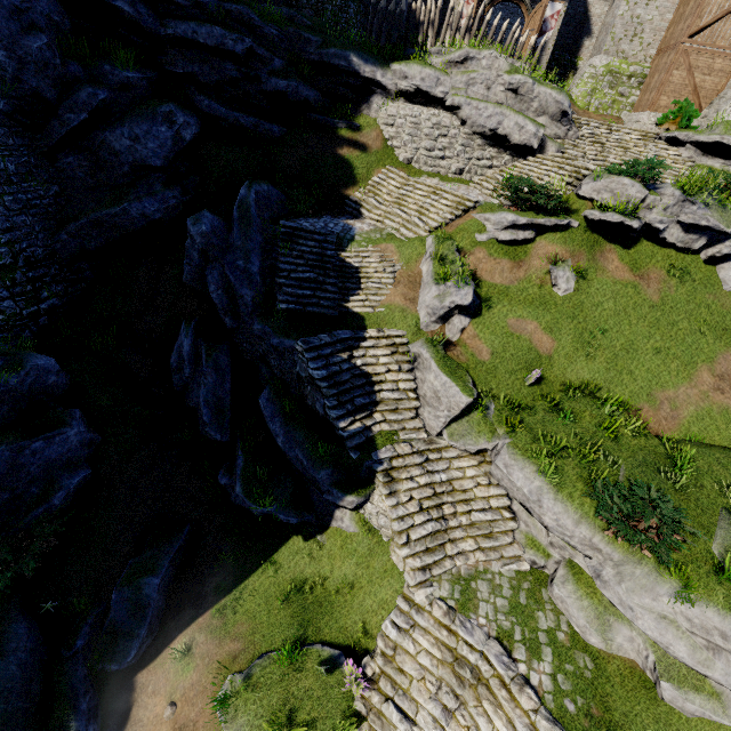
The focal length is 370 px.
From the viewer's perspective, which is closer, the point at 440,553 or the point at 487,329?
the point at 440,553

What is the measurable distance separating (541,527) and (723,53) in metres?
25.5

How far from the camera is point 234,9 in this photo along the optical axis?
1373cm

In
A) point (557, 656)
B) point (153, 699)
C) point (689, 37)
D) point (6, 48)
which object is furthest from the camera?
point (689, 37)

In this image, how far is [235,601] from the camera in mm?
10883

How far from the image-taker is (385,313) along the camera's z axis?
1344cm

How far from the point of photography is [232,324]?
13883 mm

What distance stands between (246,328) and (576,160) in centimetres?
1807

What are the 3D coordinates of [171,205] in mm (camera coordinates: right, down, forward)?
(-7515, -6229, 14188)

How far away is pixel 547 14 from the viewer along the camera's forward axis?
21047 millimetres

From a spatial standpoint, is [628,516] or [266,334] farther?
[266,334]

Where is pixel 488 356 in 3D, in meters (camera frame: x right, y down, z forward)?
(4.36, -0.30, 12.97)

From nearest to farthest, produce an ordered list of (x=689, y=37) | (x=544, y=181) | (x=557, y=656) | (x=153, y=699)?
1. (x=557, y=656)
2. (x=153, y=699)
3. (x=544, y=181)
4. (x=689, y=37)

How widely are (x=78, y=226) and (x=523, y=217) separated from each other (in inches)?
639

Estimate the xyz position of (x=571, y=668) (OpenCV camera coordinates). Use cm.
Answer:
(487, 717, 864)

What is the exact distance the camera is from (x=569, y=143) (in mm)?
18609

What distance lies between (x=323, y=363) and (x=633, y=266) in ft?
41.7

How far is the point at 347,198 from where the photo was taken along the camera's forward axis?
17469mm

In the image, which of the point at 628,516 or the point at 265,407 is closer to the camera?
the point at 628,516

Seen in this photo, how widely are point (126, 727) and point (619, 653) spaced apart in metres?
12.5

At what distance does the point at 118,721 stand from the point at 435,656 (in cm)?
834

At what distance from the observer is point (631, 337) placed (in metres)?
13.4

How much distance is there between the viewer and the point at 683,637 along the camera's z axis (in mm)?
7734
